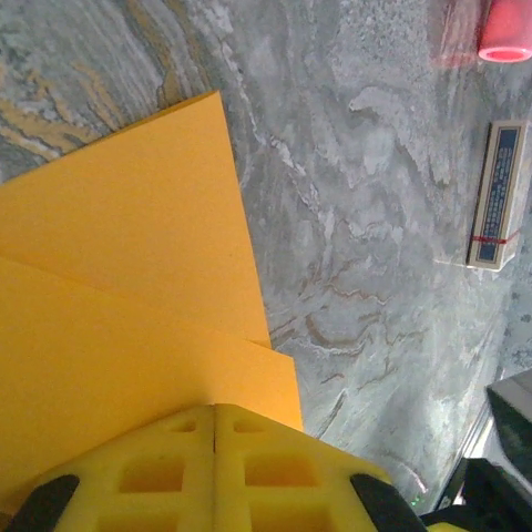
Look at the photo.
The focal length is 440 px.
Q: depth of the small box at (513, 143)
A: 24.9 centimeters
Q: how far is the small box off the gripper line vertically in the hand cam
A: 2.9 centimeters up
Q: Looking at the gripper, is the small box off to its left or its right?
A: right
